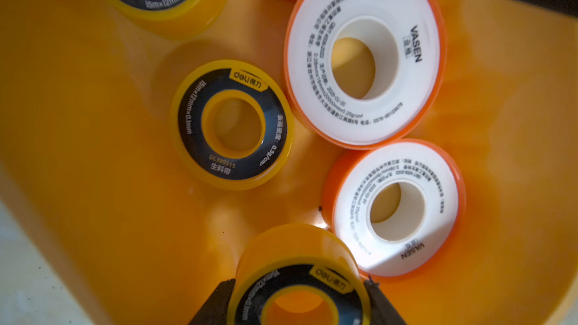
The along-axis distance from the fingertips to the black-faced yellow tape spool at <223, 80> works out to 4.1 cm.
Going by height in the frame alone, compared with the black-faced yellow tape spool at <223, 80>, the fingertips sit lower.
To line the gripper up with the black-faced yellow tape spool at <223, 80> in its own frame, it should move 3.0 cm to the left and 7.7 cm up.
